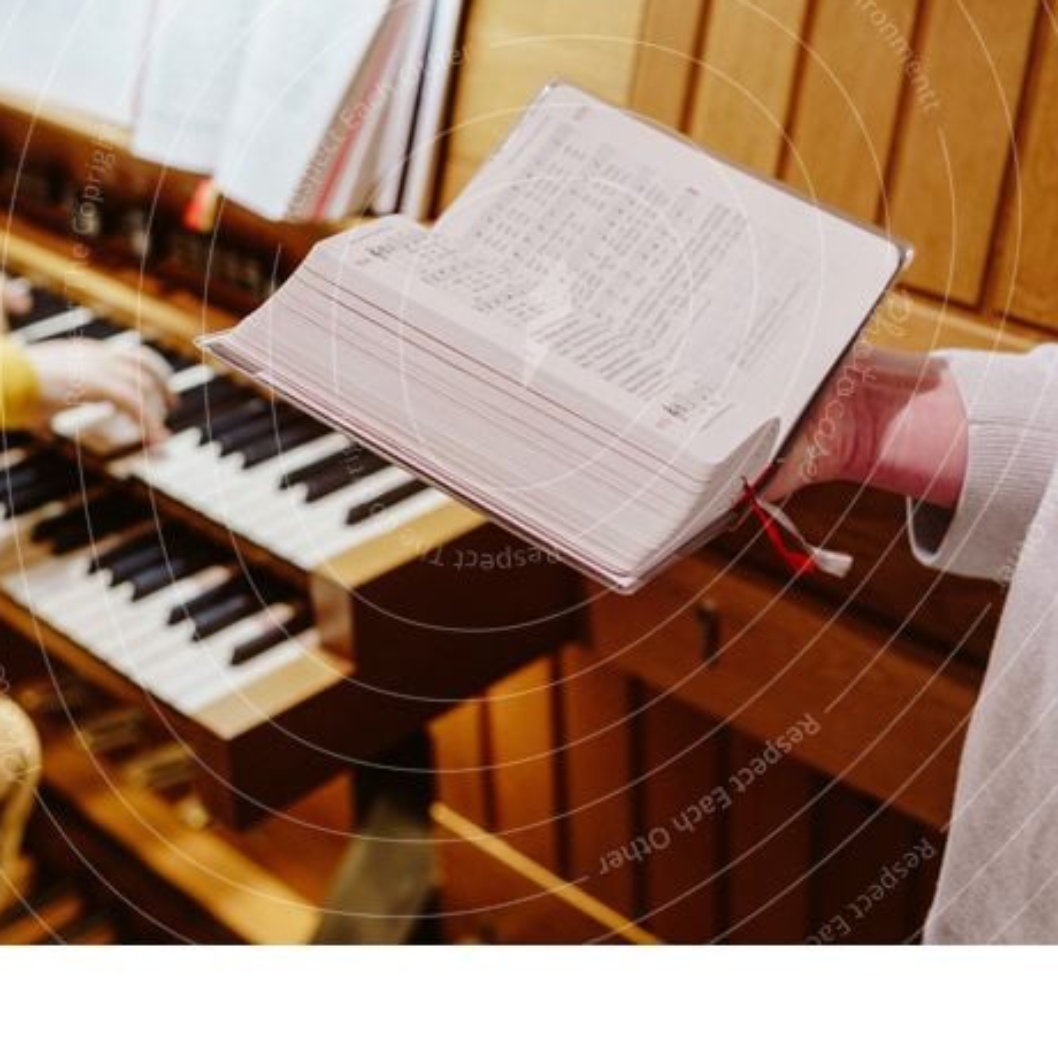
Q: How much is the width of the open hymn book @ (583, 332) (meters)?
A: 0.204 m
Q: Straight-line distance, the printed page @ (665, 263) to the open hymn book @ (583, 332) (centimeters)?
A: 3.8 cm
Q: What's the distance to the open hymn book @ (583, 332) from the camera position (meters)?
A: 0.631 m
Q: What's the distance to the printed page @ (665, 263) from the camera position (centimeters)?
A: 64.7 cm
